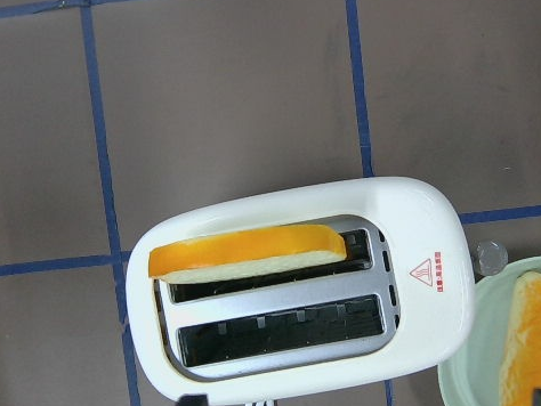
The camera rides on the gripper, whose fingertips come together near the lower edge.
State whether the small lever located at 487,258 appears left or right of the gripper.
Right
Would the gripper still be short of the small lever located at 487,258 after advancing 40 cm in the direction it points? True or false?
False
